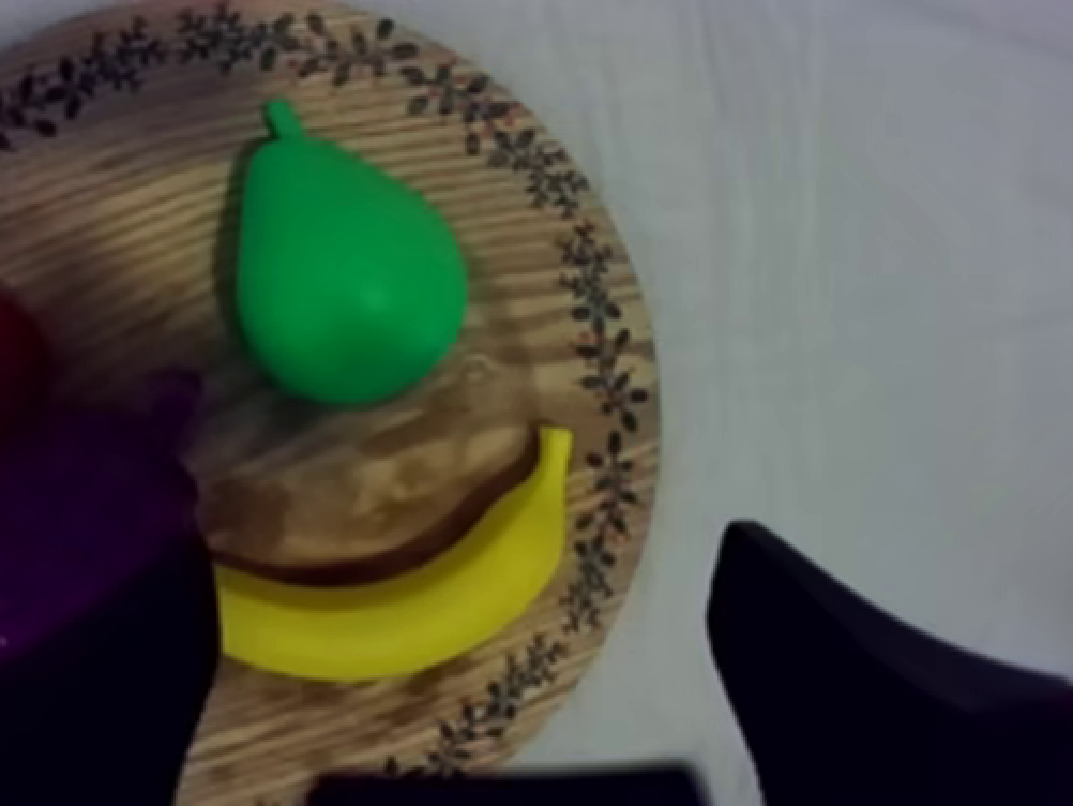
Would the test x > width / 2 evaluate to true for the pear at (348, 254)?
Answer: No.
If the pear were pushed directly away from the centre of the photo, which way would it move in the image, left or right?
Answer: Left.
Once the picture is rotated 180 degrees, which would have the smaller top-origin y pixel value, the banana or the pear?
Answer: The banana.
